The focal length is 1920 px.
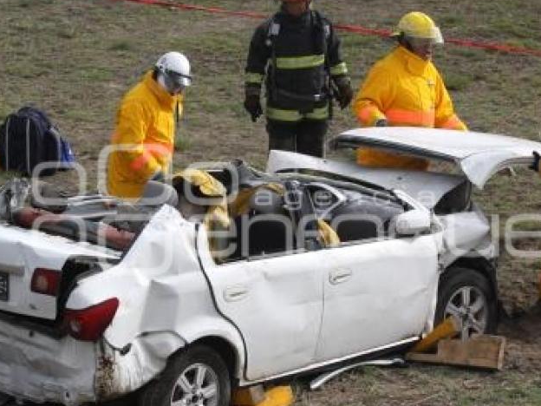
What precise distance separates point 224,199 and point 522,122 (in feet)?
33.9

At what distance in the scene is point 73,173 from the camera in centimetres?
1710

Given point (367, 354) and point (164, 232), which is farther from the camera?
point (367, 354)

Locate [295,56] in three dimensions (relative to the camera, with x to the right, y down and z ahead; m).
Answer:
(0.18, -1.09, 14.39)

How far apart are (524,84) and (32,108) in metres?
7.33

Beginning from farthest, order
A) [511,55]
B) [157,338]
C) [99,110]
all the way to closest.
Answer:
[511,55] → [99,110] → [157,338]

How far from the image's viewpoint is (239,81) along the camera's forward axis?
21.9 metres

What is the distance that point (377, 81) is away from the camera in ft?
44.8

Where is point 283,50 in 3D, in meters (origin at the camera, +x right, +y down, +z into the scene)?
(0.09, -1.14, 14.40)

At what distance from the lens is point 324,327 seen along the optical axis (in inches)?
407

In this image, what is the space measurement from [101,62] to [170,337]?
44.7 feet

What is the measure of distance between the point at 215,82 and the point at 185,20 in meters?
3.41

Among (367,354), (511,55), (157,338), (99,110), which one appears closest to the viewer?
(157,338)

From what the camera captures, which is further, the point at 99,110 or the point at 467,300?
the point at 99,110

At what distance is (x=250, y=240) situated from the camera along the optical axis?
10.3 m

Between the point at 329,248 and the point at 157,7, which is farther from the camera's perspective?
the point at 157,7

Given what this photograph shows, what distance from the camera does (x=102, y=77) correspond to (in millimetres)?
21697

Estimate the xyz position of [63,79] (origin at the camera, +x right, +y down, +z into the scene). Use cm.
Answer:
(-232, -139, 2159)

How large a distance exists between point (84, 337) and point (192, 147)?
382 inches

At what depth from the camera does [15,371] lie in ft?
30.4

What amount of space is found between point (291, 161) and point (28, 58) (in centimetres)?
1065

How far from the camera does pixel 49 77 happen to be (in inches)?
853

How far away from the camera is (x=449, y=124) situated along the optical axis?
14.2 metres
